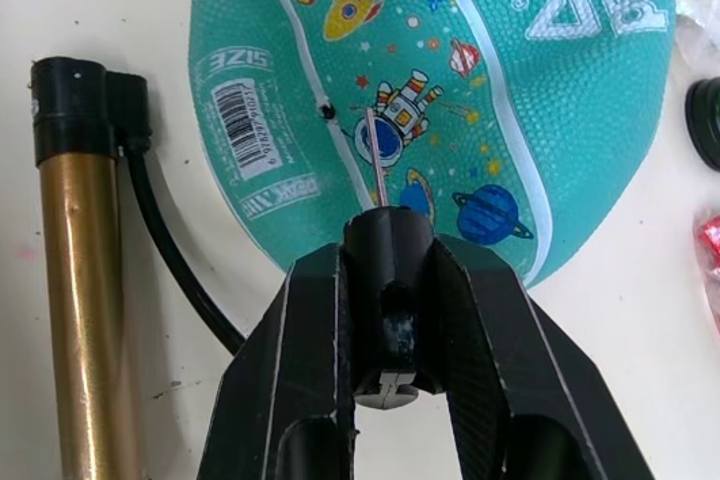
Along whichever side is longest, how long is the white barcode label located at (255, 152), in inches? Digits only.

1.2

